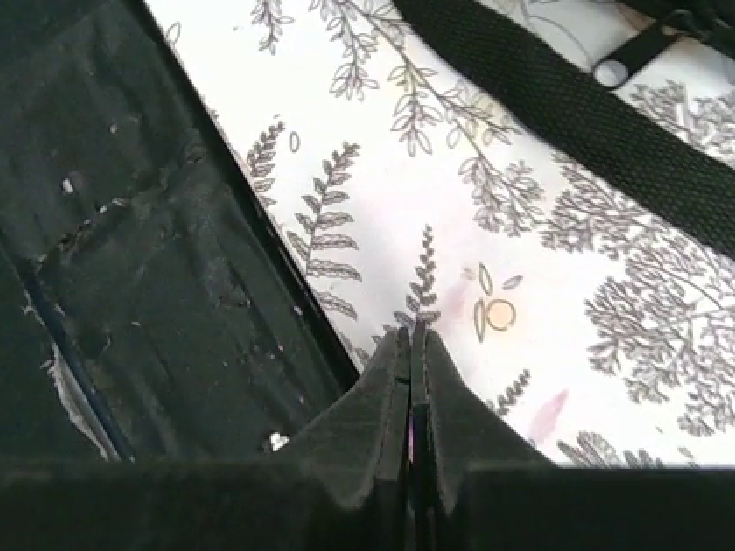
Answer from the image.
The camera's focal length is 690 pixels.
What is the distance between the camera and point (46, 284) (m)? 0.190
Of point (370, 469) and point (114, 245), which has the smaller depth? point (370, 469)
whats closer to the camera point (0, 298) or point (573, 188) point (573, 188)
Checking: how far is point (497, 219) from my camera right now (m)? 0.169
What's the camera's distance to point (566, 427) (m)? 0.168
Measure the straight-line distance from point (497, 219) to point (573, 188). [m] 0.020
